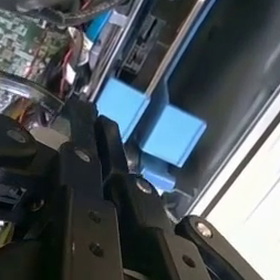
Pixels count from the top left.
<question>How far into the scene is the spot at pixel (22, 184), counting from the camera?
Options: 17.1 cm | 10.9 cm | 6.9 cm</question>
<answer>10.9 cm</answer>
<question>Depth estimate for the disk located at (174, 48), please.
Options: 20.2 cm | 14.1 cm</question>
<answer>20.2 cm</answer>
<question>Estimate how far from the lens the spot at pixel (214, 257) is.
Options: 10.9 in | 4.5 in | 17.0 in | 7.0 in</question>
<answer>4.5 in</answer>
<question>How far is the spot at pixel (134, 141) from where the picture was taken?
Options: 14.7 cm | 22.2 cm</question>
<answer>22.2 cm</answer>
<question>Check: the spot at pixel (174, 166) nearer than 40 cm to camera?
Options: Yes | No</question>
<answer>Yes</answer>
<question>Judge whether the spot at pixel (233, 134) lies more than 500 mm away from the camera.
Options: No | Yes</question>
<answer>No</answer>
